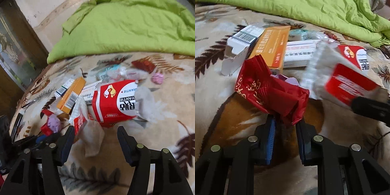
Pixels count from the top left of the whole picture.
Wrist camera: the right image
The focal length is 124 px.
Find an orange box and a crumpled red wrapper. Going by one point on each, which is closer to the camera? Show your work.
Orange box: at (272, 47), depth ≈ 16.7 cm
Crumpled red wrapper: at (274, 93), depth ≈ 10.3 cm
Comparison: 10.3 < 16.7
Closer: crumpled red wrapper
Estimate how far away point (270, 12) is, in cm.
39.7
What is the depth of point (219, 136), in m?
0.097
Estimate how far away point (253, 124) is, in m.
0.119
